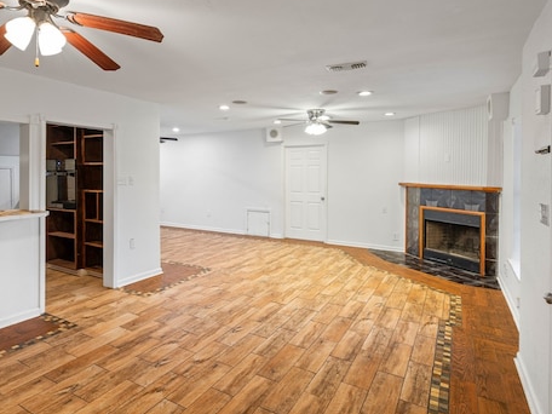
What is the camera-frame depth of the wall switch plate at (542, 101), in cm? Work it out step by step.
Edge pixels: (542, 84), (542, 115)
True size parallel to the image plane ≈ 16.4 cm
Size in pixels = 115 - 84 = 31 px
Focal length ≈ 360 px
Distance from the camera = focal length · true size / size in pixels = 360 · 16.4 / 31 = 190.5 cm
